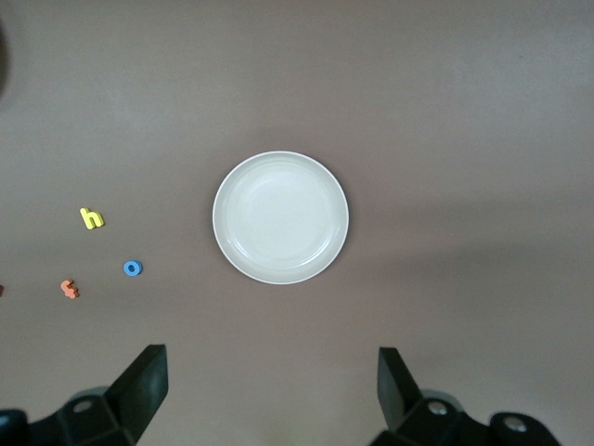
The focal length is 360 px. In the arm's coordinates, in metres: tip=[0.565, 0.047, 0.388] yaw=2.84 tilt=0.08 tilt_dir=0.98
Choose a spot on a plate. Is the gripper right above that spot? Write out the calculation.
Plate: at (281, 208)
Spot straight below the gripper: (295, 216)
Gap right in the picture ≈ -0.021 m
Gap up in the picture ≈ 0.012 m
Picture right, in the arm's axes = (cos(yaw), sin(yaw)) = (cos(2.84), sin(2.84)) = (-0.955, 0.297)
Picture up, in the arm's axes = (-sin(yaw), cos(yaw)) = (-0.297, -0.955)
Move = gap right × picture right + gap up × picture up = -0.021 × (-0.955, 0.297) + 0.012 × (-0.297, -0.955) = (0.016, -0.018) m
Target = tip + move = (0.565, 0.047) + (0.016, -0.018) = (0.581, 0.029) m
Length of the move = √(0.016² + (-0.018)²) = 0.024 m
Lined up (within 0.02 m)? 0.024 ≥ 0.02, so no
